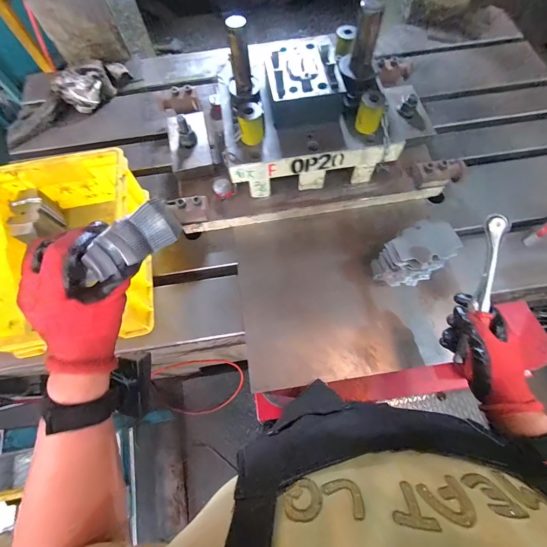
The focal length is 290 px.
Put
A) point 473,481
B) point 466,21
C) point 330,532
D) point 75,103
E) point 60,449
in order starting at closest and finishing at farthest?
point 330,532
point 473,481
point 60,449
point 75,103
point 466,21

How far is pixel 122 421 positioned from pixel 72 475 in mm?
743

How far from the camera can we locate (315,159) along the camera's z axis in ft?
1.78

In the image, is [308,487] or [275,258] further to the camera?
[275,258]

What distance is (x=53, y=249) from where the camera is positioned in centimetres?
24.5

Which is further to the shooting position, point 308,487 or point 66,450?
point 66,450

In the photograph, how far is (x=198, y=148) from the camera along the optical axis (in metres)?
0.63

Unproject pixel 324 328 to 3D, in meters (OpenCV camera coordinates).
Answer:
(0.095, 0.103, 0.541)

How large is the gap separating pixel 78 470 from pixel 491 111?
1038 millimetres

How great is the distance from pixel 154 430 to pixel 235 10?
227.1 centimetres

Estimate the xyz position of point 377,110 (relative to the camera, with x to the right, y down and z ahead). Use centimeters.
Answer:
(18.4, -28.9, 51.4)

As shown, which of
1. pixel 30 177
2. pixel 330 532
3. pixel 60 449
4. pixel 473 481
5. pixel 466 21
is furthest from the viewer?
pixel 466 21

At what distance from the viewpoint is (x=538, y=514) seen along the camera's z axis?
19.6cm

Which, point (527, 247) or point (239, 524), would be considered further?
point (527, 247)

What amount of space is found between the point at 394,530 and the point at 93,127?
3.368 ft

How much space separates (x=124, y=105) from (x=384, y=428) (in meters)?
0.98

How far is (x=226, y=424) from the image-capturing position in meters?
1.23

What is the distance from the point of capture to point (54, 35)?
0.83 metres

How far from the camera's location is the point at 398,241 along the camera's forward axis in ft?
1.63

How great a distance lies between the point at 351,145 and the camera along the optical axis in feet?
1.77

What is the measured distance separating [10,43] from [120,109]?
3.068 ft

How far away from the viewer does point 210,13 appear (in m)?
1.69

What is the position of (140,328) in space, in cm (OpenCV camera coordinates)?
(-24.6, 10.1, 53.6)
